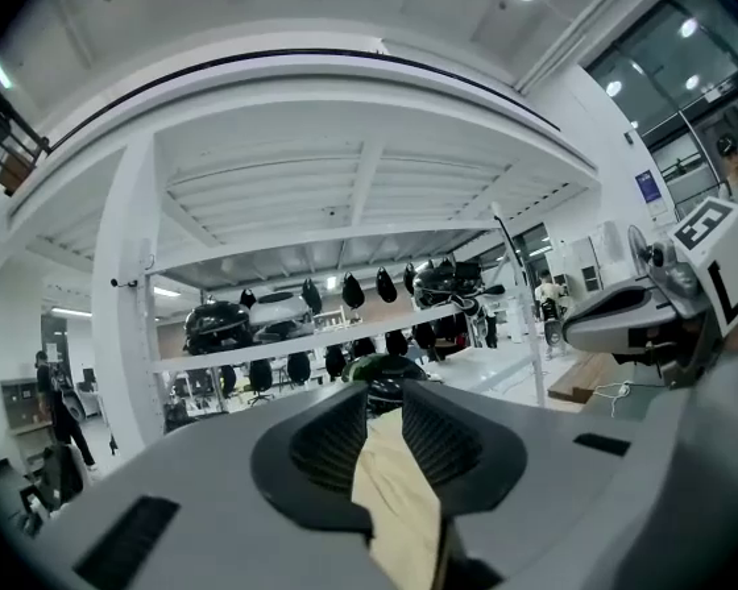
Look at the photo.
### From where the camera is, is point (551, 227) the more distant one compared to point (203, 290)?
yes

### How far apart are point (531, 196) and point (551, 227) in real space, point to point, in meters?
0.766 metres

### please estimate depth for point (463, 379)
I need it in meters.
0.955 metres

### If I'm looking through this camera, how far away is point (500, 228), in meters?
1.052 metres

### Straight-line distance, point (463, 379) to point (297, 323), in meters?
0.884 metres

